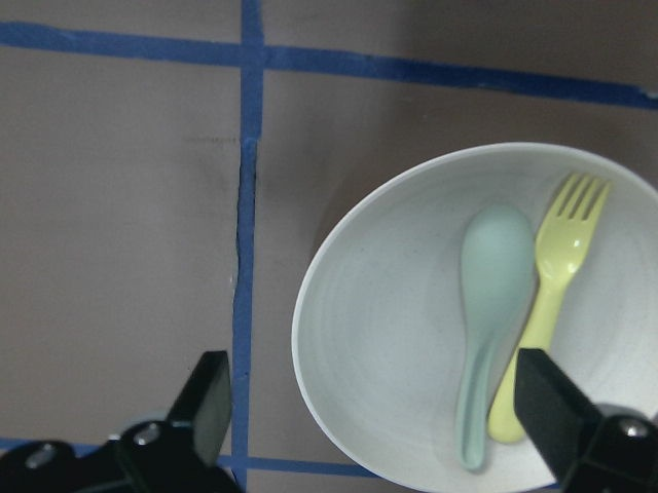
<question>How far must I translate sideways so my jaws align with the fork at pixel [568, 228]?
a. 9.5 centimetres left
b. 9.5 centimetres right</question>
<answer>b. 9.5 centimetres right</answer>
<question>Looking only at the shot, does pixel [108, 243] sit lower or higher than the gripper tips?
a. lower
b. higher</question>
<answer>b. higher</answer>
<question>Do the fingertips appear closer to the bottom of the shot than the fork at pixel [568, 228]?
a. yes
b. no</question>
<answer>a. yes</answer>
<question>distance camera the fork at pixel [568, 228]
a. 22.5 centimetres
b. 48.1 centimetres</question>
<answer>a. 22.5 centimetres</answer>
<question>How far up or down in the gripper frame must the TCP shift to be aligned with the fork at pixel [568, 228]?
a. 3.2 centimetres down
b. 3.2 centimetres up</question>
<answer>b. 3.2 centimetres up</answer>
